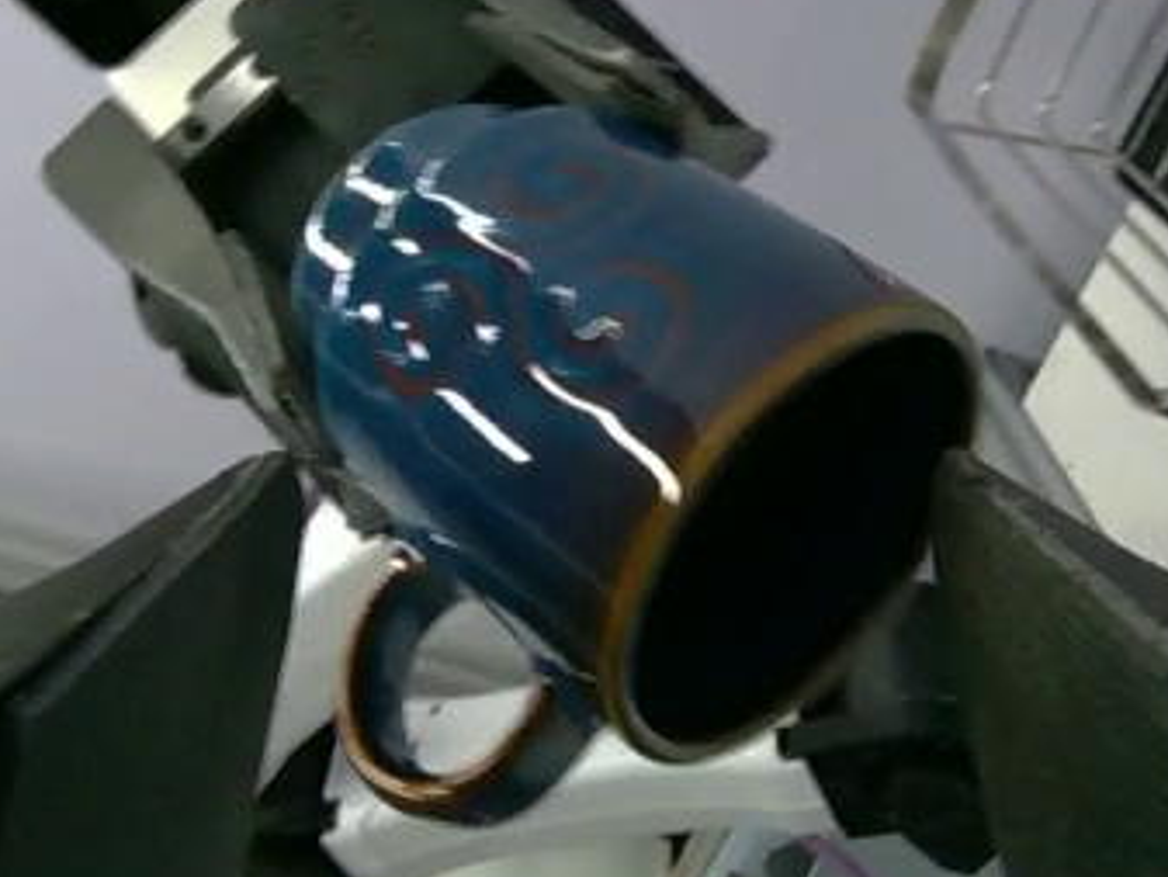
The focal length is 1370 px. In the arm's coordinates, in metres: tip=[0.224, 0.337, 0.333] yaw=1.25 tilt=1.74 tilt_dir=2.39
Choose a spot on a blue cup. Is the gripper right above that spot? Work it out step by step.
Blue cup: pixel (646, 421)
Going straight down, the gripper lands at: (610, 441)
Offset right in the picture ≈ 0.007 m
Offset up in the picture ≈ -0.006 m
Picture right, in the arm's axes = (cos(yaw), sin(yaw)) = (cos(1.25), sin(1.25)) = (0.315, 0.949)
Picture up, in the arm's axes = (-sin(yaw), cos(yaw)) = (-0.949, 0.315)
Move = offset right × picture right + offset up × picture up = 0.007 × (0.315, 0.949) + (-0.006) × (-0.949, 0.315) = (0.008, 0.005) m
Goal = tip + move = (0.224, 0.337) + (0.008, 0.005) = (0.232, 0.342) m
Length of the move = √(0.008² + 0.005²) = 0.009 m
Lined up (within 0.02 m)? 0.009 < 0.02, so yes
